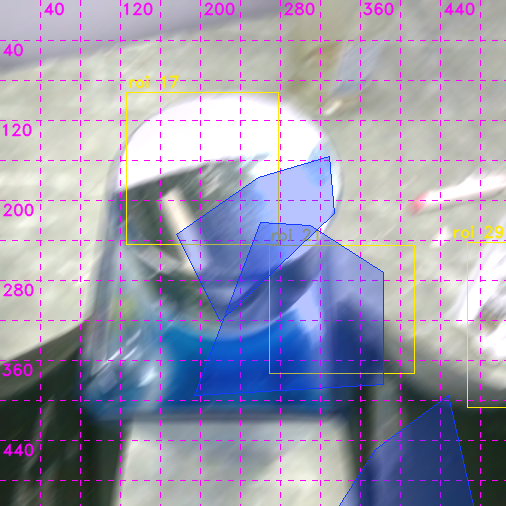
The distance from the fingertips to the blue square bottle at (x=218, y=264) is 8 cm.
